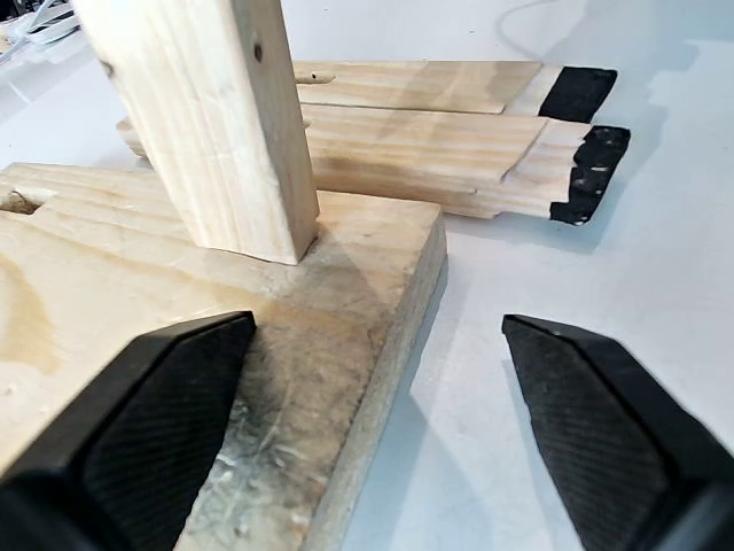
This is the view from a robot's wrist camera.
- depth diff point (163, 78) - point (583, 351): 2.5 cm
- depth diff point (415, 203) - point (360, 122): -5.6 cm
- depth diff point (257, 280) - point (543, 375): 2.9 cm
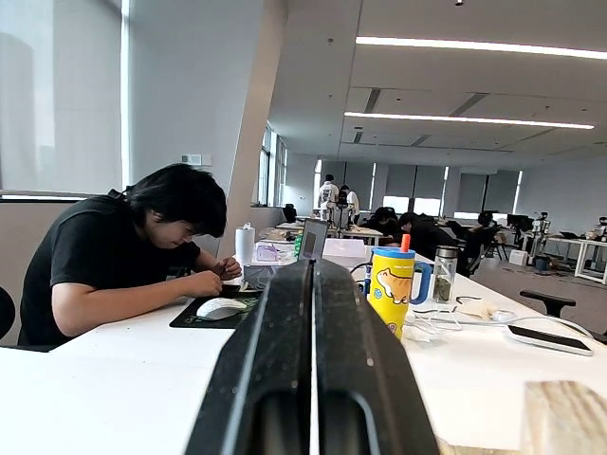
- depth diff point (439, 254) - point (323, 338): 86.4 cm
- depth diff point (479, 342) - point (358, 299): 58.6 cm
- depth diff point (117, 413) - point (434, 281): -58.0 cm
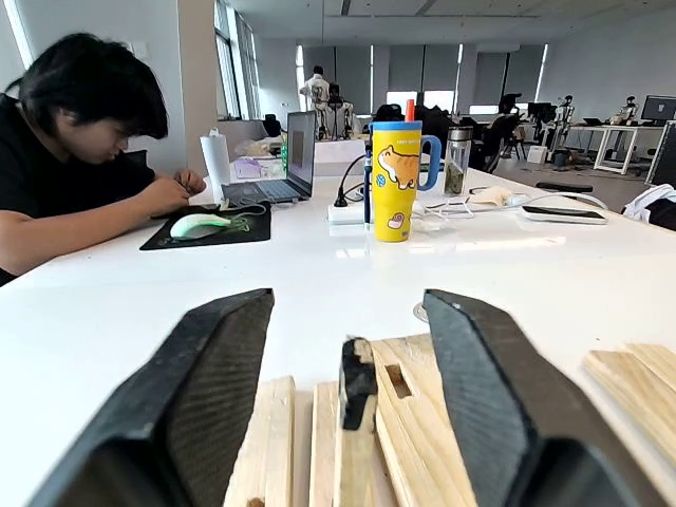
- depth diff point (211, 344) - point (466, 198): -83.1 cm
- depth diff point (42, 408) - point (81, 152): -42.7 cm
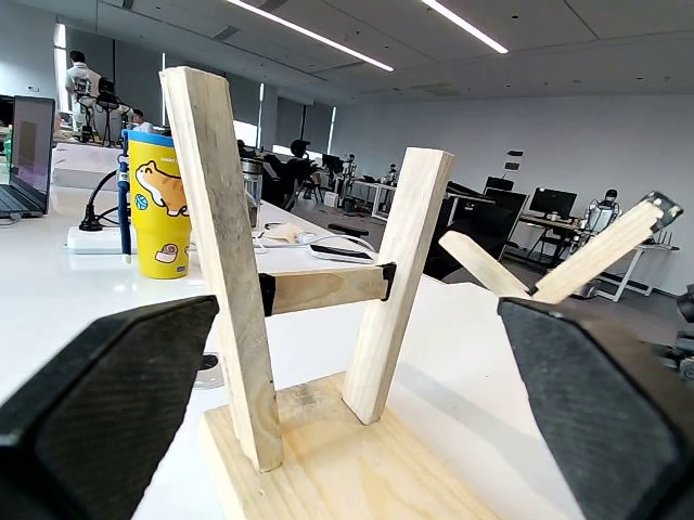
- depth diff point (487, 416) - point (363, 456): 10.2 cm
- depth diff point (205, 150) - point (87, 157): -94.4 cm
